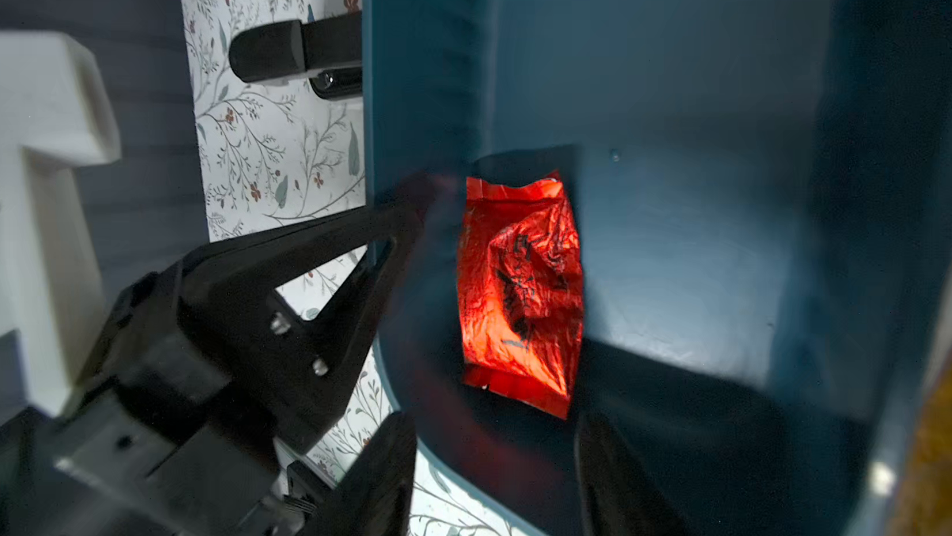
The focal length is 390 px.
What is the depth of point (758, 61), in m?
0.14
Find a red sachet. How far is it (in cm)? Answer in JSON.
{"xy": [522, 310], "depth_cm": 17.0}
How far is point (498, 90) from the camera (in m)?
0.20
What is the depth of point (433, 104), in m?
0.18
